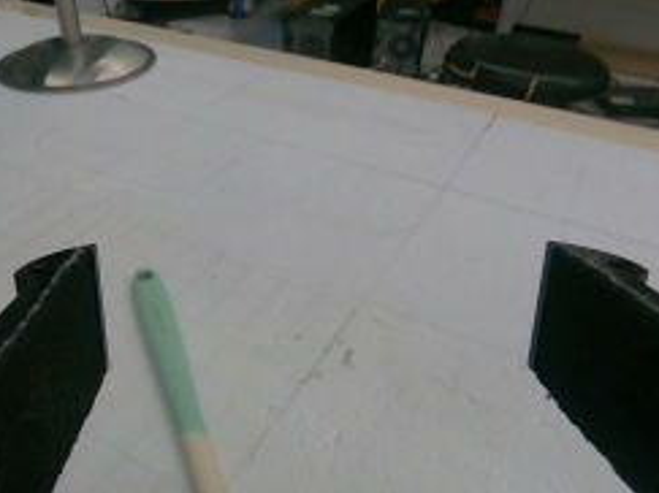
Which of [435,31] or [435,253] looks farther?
[435,31]

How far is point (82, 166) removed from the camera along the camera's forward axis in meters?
0.380

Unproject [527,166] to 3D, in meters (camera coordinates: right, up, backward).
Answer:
(0.131, 0.054, -0.416)

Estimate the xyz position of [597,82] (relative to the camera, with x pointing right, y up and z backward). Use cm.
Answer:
(49.9, 30.8, -117.8)

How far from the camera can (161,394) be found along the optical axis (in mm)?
236

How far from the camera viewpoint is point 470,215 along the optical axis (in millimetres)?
362

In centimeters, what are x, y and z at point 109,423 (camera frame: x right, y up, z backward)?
(-8.6, -7.0, -22.2)

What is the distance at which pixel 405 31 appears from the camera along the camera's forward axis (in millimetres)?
1856

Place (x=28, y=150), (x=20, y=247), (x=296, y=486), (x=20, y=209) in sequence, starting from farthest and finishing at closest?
(x=28, y=150) > (x=20, y=209) > (x=20, y=247) > (x=296, y=486)

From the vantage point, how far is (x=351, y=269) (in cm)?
31.2

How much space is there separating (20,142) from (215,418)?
287mm

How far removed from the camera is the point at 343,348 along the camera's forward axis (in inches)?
10.47

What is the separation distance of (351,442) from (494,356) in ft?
0.270

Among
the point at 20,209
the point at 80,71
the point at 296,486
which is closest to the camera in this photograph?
the point at 296,486

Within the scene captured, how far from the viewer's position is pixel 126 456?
211mm

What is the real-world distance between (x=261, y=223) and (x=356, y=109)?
0.180 m

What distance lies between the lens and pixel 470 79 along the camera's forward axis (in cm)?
121.6

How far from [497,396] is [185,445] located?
0.128 metres

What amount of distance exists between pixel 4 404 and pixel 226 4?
3254 millimetres

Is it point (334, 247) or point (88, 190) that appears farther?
point (88, 190)

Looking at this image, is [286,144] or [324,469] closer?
[324,469]

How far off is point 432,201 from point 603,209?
0.102 meters

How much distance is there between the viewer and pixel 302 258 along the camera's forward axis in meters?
0.316
